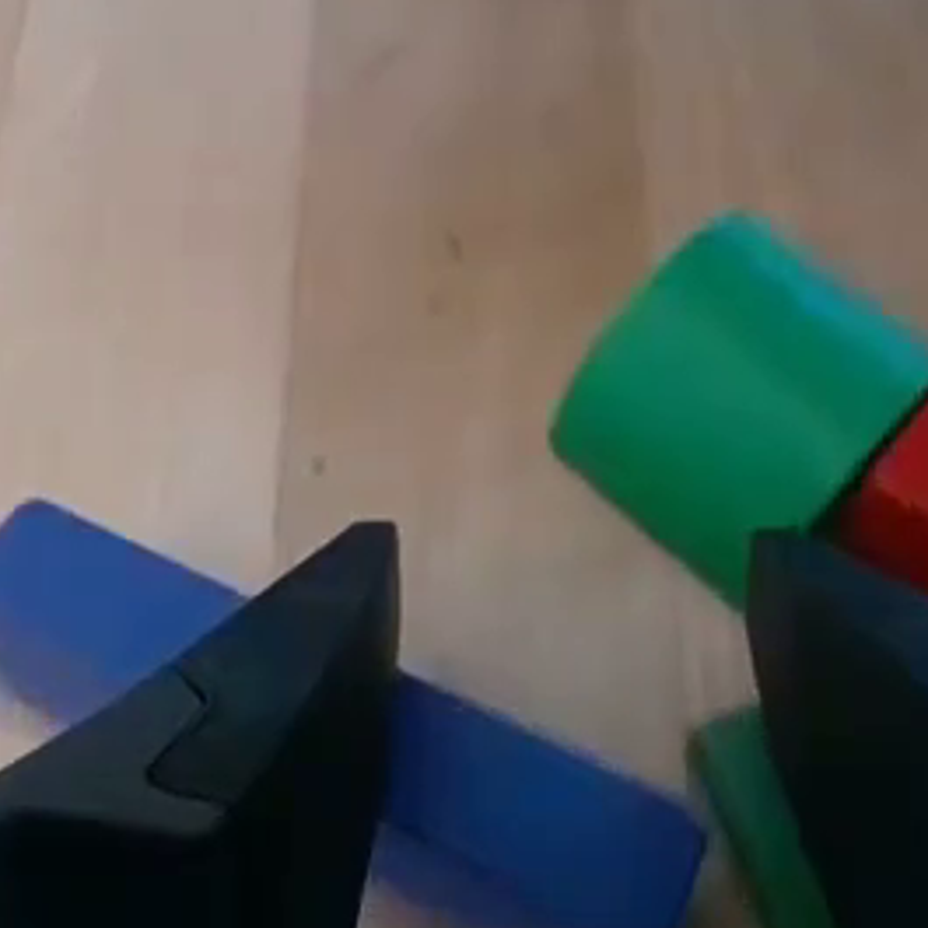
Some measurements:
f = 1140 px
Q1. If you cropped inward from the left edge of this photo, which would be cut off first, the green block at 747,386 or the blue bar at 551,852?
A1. the blue bar

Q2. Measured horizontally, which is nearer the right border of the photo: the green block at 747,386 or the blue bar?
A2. the green block

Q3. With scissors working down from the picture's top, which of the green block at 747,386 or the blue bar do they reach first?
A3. the green block

